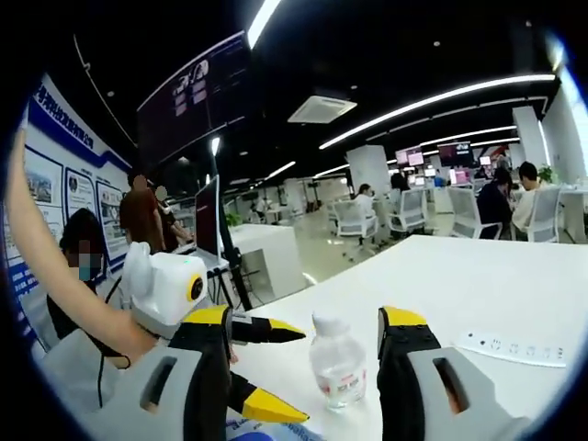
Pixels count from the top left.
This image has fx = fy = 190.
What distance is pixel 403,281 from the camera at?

485 mm.

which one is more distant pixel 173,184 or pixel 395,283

It's pixel 173,184.

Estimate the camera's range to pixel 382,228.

The camera is 3236 mm from pixel 382,228.

